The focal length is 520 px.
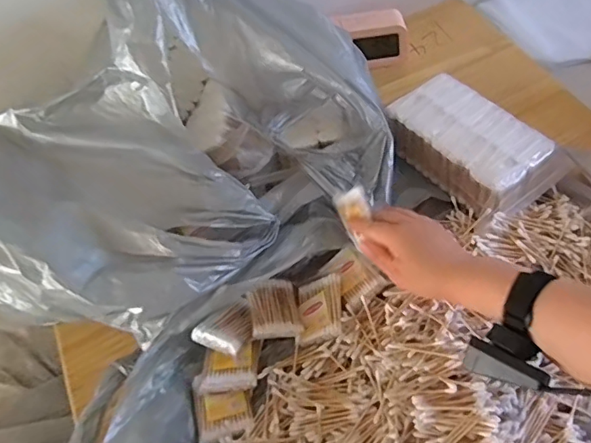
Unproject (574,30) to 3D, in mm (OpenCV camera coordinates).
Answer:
(526, -364, 886)

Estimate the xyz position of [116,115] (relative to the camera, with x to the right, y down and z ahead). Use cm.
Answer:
(-20.6, -12.9, 68.0)

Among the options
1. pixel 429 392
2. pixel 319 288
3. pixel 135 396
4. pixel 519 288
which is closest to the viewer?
pixel 519 288

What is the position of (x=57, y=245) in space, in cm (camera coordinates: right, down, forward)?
(-22.0, 2.2, 56.0)

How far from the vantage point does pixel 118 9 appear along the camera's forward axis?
62.5 centimetres

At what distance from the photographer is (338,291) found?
1.992 feet

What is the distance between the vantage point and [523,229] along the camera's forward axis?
0.57m

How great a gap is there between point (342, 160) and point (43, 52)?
424 millimetres

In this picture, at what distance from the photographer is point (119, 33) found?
0.61m

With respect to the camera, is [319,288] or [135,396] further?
[319,288]

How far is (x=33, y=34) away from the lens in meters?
0.74

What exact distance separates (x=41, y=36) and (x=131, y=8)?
195 mm

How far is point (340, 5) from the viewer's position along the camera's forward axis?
1.07 m

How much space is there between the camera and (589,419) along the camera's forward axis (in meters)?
0.46

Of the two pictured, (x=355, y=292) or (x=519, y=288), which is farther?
(x=355, y=292)

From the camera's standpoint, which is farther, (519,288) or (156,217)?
(156,217)

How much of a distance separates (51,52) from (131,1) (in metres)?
0.21

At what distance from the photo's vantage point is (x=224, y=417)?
560 mm

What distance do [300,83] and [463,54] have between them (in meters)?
0.34

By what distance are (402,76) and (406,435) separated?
57.3cm

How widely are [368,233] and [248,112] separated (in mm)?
243

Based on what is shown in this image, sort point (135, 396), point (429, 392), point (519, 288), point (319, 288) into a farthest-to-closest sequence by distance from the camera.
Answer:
point (319, 288), point (135, 396), point (429, 392), point (519, 288)

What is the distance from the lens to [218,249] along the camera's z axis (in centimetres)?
55.1
